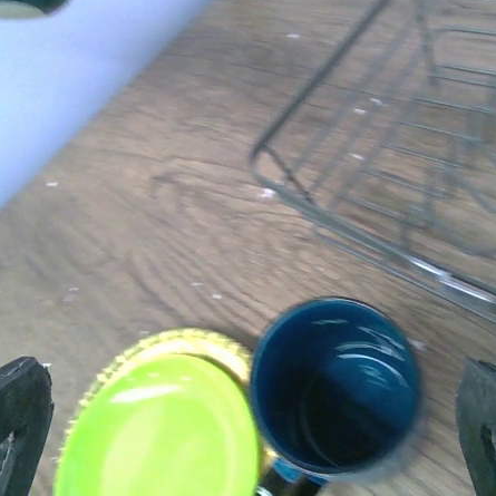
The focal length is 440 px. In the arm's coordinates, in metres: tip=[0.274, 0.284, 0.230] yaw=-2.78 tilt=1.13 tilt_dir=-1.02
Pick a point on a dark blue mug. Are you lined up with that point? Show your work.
Dark blue mug: pixel (336, 383)
Going straight down, the gripper lands at: (360, 475)
Gap right in the image ≈ -0.020 m
Gap up in the image ≈ 0.064 m
Image right, in the arm's axes = (cos(yaw), sin(yaw)) = (cos(-2.78), sin(-2.78)) = (-0.935, -0.354)
Image up, in the arm's axes = (-sin(yaw), cos(yaw)) = (0.354, -0.935)
Move = gap right × image right + gap up × image up = -0.020 × (-0.935, -0.354) + 0.064 × (0.354, -0.935) = (0.041, -0.053) m
New position = tip + move = (0.274, 0.284) + (0.041, -0.053) = (0.315, 0.231) m
Length of the move = √(0.041² + (-0.053)²) = 0.067 m
Lined up (within 0.02 m)? 0.067 ≥ 0.02, so no
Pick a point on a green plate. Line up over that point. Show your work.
Green plate: pixel (167, 429)
Going straight down, the gripper lands at: (360, 475)
Gap right in the image ≈ -0.145 m
Gap up in the image ≈ 0.044 m
Image right, in the arm's axes = (cos(yaw), sin(yaw)) = (cos(-2.78), sin(-2.78)) = (-0.935, -0.354)
Image up, in the arm's axes = (-sin(yaw), cos(yaw)) = (0.354, -0.935)
Move = gap right × image right + gap up × image up = -0.145 × (-0.935, -0.354) + 0.044 × (0.354, -0.935) = (0.151, 0.010) m
New position = tip + move = (0.274, 0.284) + (0.151, 0.010) = (0.425, 0.294) m
Length of the move = √(0.151² + 0.010²) = 0.151 m
Already lined up (within 0.02 m)? 0.151 ≥ 0.02, so no
